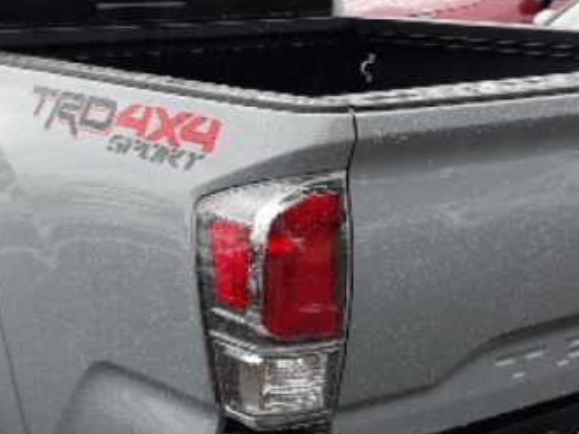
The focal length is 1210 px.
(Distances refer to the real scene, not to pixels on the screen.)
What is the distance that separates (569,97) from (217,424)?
3.08 feet

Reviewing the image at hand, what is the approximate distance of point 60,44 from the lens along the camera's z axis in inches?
150

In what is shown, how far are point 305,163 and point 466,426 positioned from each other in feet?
2.40

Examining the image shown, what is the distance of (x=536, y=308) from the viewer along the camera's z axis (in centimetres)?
248

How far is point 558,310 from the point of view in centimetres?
253

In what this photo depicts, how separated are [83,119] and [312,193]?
2.06ft

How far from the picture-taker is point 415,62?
436cm

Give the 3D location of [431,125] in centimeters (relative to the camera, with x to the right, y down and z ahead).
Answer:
(25, -16, 219)

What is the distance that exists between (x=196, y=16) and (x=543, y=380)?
80.3 inches

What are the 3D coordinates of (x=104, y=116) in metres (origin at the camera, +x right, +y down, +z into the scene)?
(-0.38, -0.20, 2.43)

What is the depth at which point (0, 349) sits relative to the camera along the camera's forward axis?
2626 millimetres

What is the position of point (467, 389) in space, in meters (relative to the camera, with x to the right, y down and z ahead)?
(0.35, 0.34, 2.44)

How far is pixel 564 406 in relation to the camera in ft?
8.83

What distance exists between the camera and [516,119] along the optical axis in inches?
91.5

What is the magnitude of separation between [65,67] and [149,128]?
413mm

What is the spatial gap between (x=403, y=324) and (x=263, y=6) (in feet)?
7.53

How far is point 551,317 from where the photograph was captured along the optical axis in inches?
99.4

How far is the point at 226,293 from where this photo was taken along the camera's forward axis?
6.98 ft
